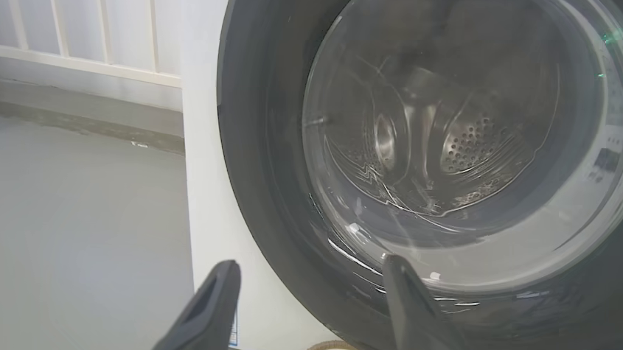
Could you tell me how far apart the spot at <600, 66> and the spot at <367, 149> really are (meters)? 0.235
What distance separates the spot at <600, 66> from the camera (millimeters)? 331
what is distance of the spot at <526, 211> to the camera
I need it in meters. 0.407
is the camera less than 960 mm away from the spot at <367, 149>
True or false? True
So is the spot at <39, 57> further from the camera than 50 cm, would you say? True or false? True
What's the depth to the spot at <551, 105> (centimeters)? 36.1
